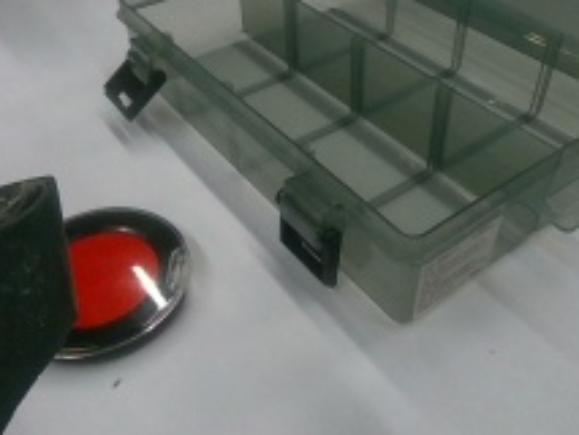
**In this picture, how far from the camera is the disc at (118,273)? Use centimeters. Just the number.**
19.8

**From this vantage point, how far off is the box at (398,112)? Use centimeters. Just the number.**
23.8

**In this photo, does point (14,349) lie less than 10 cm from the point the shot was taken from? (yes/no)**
Yes

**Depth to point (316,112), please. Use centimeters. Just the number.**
26.8

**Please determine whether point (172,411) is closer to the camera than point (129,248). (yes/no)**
Yes

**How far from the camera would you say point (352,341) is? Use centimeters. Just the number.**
18.2

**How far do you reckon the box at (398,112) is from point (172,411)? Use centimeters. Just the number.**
14.2

